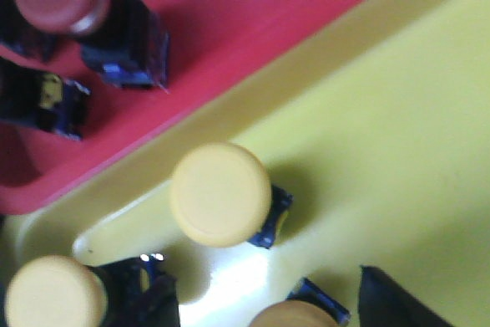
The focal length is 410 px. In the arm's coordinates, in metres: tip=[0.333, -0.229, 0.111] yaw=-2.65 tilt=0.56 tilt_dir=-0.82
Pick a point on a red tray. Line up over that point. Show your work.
Red tray: at (223, 39)
Where the gripper would land: (292, 294)
Error right in the picture: about -0.039 m
Error up in the picture: about 0.137 m
Picture right, in the arm's axes = (cos(yaw), sin(yaw)) = (cos(-2.65), sin(-2.65)) = (-0.882, -0.472)
Picture up, in the arm's axes = (-sin(yaw), cos(yaw)) = (0.472, -0.882)
Move = error right * picture right + error up * picture up = -0.039 * (-0.882, -0.472) + 0.137 * (0.472, -0.882) = (0.099, -0.102) m
Goal = tip + move = (0.333, -0.229) + (0.099, -0.102) = (0.432, -0.331) m
Distance to move = sqrt(0.099^2 + (-0.102)^2) = 0.142 m
Lined up before the move (within 0.02 m)? 0.142 >= 0.02, so no
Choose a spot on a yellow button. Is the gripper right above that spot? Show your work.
Yellow button: at (219, 183)
Where the gripper would land: (292, 294)
Error right in the picture: about -0.023 m
Error up in the picture: about 0.040 m
Picture right, in the arm's axes = (cos(yaw), sin(yaw)) = (cos(-2.65), sin(-2.65)) = (-0.882, -0.472)
Picture up, in the arm's axes = (-sin(yaw), cos(yaw)) = (0.472, -0.882)
Move = error right * picture right + error up * picture up = -0.023 * (-0.882, -0.472) + 0.040 * (0.472, -0.882) = (0.039, -0.024) m
Goal = tip + move = (0.333, -0.229) + (0.039, -0.024) = (0.372, -0.253) m
Distance to move = sqrt(0.039^2 + (-0.024)^2) = 0.046 m
Lined up (within 0.02 m)? 0.046 >= 0.02, so no
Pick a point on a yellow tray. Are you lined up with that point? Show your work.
Yellow tray: at (394, 123)
Where the gripper would land: (292, 294)
Error right in the picture: about 0.051 m
Error up in the picture: about 0.084 m
Picture right, in the arm's axes = (cos(yaw), sin(yaw)) = (cos(-2.65), sin(-2.65)) = (-0.882, -0.472)
Picture up, in the arm's axes = (-sin(yaw), cos(yaw)) = (0.472, -0.882)
Move = error right * picture right + error up * picture up = 0.051 * (-0.882, -0.472) + 0.084 * (0.472, -0.882) = (-0.005, -0.098) m
Goal = tip + move = (0.333, -0.229) + (-0.005, -0.098) = (0.328, -0.327) m
Distance to move = sqrt((-0.005)^2 + (-0.098)^2) = 0.098 m
Lined up (within 0.02 m)? 0.098 >= 0.02, so no
